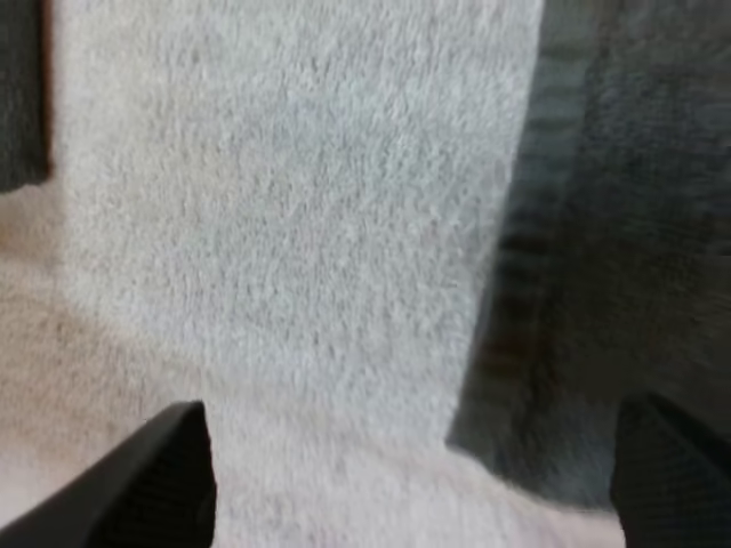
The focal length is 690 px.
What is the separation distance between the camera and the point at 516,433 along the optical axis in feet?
0.747

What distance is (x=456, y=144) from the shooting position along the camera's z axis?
228 mm

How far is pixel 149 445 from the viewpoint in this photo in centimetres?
8.8

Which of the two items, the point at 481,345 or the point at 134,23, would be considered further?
the point at 134,23

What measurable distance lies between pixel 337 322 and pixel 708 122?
5.55 inches

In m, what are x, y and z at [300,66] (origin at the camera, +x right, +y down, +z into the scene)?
(-0.027, -0.080, 0.256)

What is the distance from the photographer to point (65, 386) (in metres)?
0.354

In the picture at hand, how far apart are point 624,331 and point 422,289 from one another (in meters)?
0.069

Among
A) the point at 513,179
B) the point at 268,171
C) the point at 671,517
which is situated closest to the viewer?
the point at 671,517

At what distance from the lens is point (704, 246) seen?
0.190 m

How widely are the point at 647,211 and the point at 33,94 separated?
0.269 m

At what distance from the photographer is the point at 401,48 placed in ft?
0.767

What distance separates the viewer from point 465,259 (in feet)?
0.763

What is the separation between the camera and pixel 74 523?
0.070 m

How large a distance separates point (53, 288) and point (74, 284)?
0.056ft

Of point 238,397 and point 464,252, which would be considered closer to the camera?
point 464,252

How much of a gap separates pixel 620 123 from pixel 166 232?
0.634ft

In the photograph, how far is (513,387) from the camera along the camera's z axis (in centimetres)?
22.5

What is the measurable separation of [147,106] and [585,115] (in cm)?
18.7

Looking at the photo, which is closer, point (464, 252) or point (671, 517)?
point (671, 517)

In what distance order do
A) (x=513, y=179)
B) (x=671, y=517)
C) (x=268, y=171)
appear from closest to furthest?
(x=671, y=517) < (x=513, y=179) < (x=268, y=171)

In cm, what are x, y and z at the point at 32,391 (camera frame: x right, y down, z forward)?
(-17.9, 5.6, 36.9)

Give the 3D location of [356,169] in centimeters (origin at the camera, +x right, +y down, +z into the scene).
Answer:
(-0.6, -4.1, 25.0)
